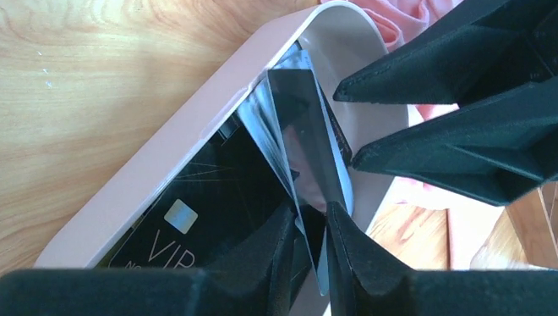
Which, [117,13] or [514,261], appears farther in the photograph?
[514,261]

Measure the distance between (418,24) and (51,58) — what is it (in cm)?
17.7

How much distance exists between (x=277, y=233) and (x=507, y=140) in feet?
0.35

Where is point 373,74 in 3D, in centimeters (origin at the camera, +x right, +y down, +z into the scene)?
(4.2, -3.7, 15.8)

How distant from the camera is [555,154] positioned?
5.39 inches

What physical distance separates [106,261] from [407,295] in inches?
4.24

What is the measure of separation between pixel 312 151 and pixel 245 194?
3.3 cm

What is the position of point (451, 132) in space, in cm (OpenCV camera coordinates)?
(6.5, -1.0, 13.1)

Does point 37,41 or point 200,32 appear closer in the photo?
point 37,41

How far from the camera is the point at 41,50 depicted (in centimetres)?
12.5

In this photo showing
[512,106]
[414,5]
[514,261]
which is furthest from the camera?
[514,261]

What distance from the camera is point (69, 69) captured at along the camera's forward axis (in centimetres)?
13.1

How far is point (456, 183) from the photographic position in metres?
0.16

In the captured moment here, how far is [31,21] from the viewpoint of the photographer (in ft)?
0.40

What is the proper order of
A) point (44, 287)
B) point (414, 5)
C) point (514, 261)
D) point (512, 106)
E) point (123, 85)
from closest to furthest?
point (44, 287), point (512, 106), point (123, 85), point (414, 5), point (514, 261)

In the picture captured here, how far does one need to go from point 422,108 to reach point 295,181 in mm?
151

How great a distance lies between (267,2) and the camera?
185 mm

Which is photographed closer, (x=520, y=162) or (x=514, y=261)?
(x=520, y=162)

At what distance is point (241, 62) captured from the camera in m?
0.14

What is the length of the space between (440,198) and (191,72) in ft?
0.72

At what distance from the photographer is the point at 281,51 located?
135mm

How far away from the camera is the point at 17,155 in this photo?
12.3 centimetres

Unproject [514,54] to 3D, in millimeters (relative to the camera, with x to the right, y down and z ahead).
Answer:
(108, -48, 157)
